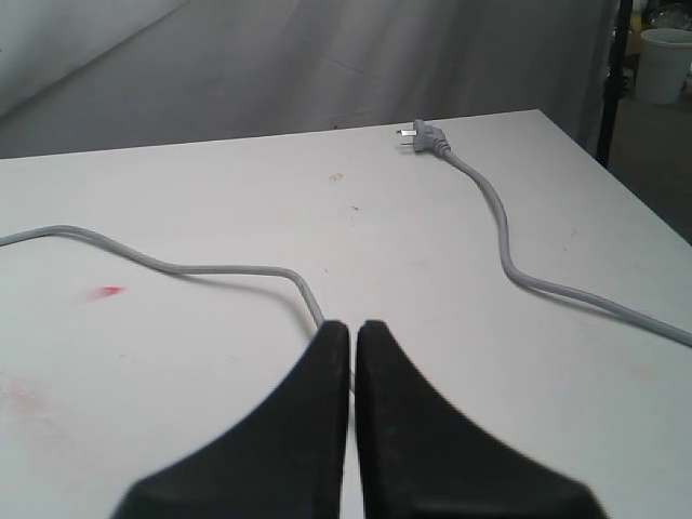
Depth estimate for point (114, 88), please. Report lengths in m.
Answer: 0.889 metres
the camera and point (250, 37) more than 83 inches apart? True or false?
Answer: false
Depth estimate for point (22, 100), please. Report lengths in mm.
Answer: 872 millimetres
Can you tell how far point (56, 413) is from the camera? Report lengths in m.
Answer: 0.334 metres
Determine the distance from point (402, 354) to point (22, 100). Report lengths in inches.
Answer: 38.2 inches
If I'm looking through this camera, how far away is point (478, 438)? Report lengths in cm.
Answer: 7.1 centimetres
